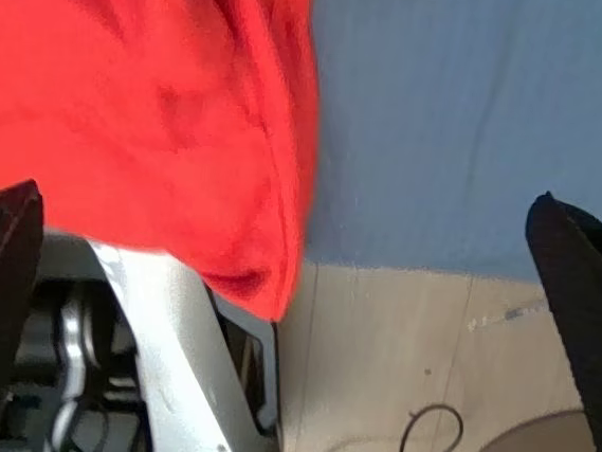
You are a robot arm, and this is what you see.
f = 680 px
(1) Between the point at (370, 449) and the point at (594, 255), which is at greater depth?
Solution: The point at (370, 449)
(2) Between the point at (322, 432) and the point at (55, 295), which is at greater depth?
Solution: The point at (322, 432)
(3) Between the point at (332, 398) and the point at (419, 211), which is at greater depth?
Solution: The point at (332, 398)
(4) how far between the point at (370, 449) and the point at (419, 211)
Solution: 85.2 cm
